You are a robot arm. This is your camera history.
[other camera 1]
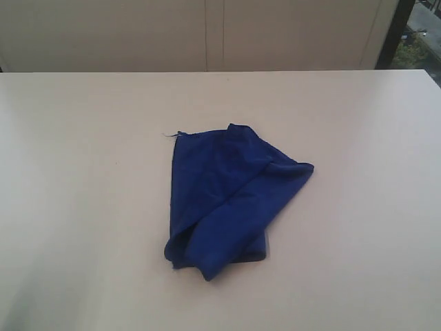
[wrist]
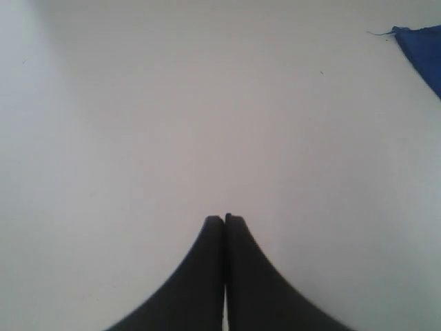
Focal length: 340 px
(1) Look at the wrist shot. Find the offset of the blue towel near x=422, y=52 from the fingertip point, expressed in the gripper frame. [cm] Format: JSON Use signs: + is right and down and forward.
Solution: {"right_cm": 23, "down_cm": -4, "forward_cm": 31}
